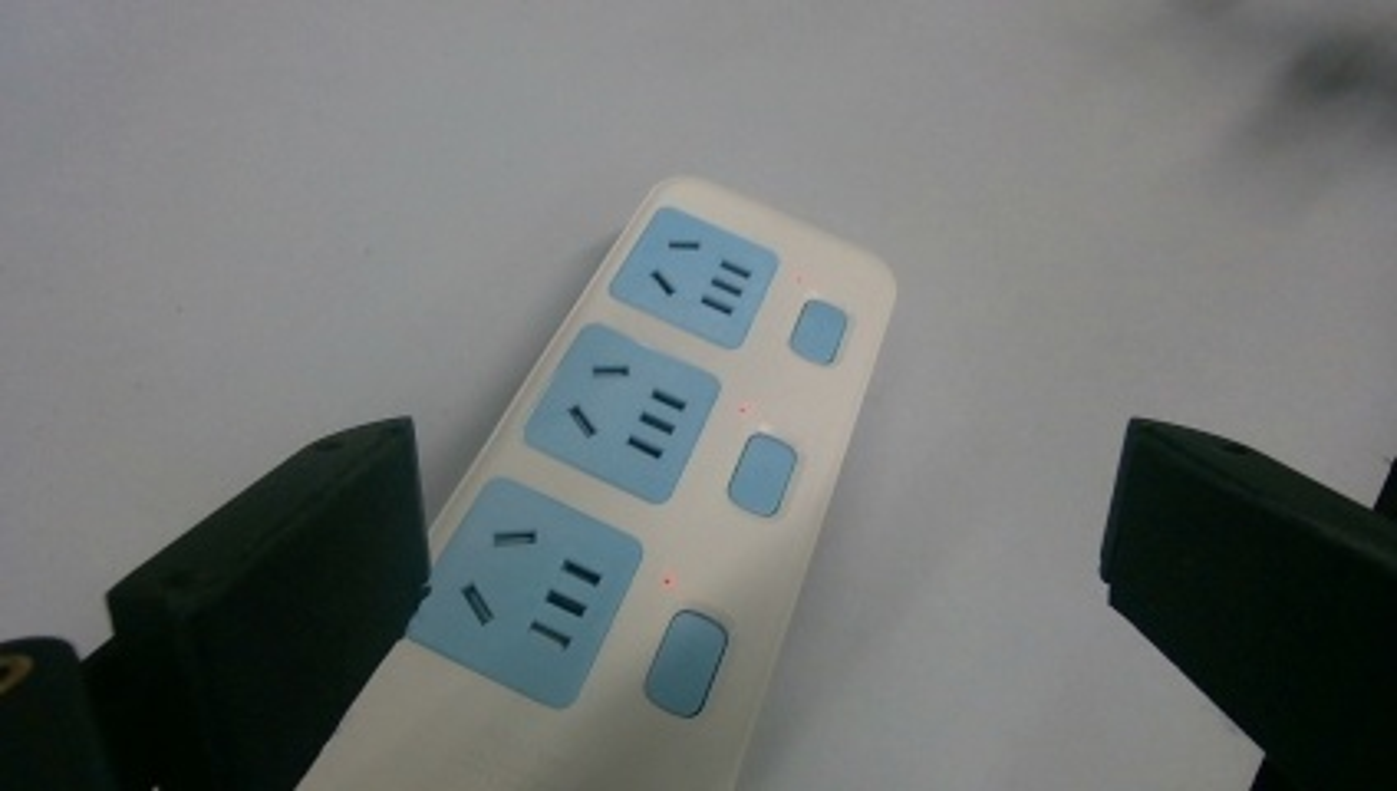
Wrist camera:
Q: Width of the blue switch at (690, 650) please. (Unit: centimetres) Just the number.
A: 1.1
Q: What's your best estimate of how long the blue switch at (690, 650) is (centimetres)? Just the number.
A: 1.8
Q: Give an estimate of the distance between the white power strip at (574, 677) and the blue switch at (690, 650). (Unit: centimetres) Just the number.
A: 2.2
